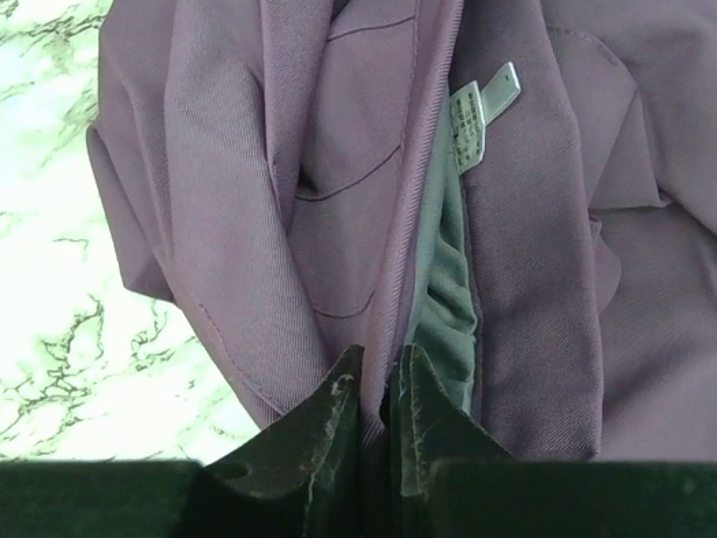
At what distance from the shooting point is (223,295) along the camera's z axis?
179 millimetres

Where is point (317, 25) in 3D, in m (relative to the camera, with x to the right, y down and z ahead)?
(-0.012, -0.072, 0.178)

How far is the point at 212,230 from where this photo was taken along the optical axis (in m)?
0.18

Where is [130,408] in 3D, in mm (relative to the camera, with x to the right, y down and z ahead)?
(-98, 61, 266)

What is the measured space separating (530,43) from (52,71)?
0.21 meters

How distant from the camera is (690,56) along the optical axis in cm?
19.0

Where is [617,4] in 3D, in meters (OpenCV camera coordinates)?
(0.088, -0.090, 0.194)

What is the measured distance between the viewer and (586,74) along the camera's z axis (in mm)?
190

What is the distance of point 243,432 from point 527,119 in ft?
0.60

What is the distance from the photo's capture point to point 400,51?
17.4 cm

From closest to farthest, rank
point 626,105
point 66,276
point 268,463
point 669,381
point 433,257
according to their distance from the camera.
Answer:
point 268,463
point 433,257
point 626,105
point 669,381
point 66,276

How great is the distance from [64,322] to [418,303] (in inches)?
7.53

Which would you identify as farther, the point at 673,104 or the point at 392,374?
the point at 673,104

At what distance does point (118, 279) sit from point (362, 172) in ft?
0.45

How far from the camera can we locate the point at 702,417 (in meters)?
0.22

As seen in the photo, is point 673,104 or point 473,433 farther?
point 673,104

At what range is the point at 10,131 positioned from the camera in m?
0.27

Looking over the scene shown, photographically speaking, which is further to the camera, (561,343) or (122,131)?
(122,131)

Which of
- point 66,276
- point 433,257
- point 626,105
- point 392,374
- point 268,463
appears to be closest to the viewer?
point 268,463

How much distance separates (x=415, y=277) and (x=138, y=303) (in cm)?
17.0

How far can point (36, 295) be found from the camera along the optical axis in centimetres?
26.6

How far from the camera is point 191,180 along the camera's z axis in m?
0.19

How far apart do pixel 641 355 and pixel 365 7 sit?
0.16 m
